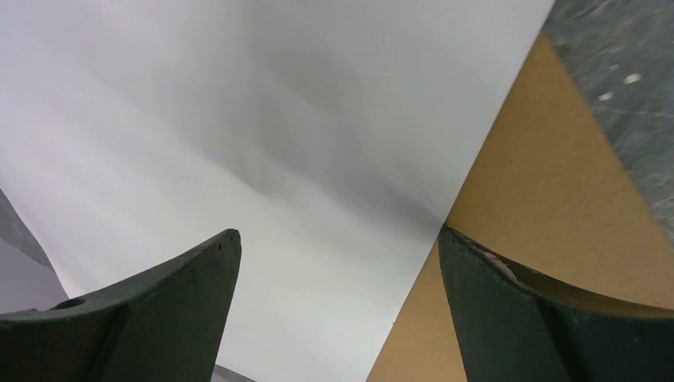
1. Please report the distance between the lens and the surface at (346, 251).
About 18.0 cm
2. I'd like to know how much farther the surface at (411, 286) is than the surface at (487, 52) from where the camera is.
About 7.2 cm
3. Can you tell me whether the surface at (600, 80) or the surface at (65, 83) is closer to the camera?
The surface at (600, 80)
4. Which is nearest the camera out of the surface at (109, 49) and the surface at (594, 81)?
The surface at (594, 81)
